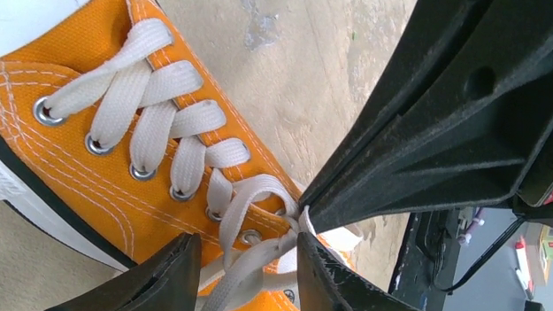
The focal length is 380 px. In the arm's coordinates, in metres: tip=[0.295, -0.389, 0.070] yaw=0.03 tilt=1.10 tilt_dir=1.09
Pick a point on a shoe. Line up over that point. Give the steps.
Shoe: at (72, 104)
Where the gripper would land: (247, 241)
Gap right in the image ≈ -0.063 m
Gap up in the image ≈ 0.045 m
Image right, in the arm's axes = (cos(yaw), sin(yaw)) = (cos(0.03), sin(0.03)) = (1.000, 0.030)
Image up, in the arm's axes = (-sin(yaw), cos(yaw)) = (-0.030, 1.000)
Move = gap right × image right + gap up × image up = -0.063 × (1.000, 0.030) + 0.045 × (-0.030, 1.000) = (-0.064, 0.043) m
New position = tip + move = (0.295, -0.389) + (-0.064, 0.043) = (0.231, -0.346) m
Distance to move = √((-0.064)² + 0.043²) = 0.077 m
Lined up already (within 0.02 m)? 0.077 ≥ 0.02, so no
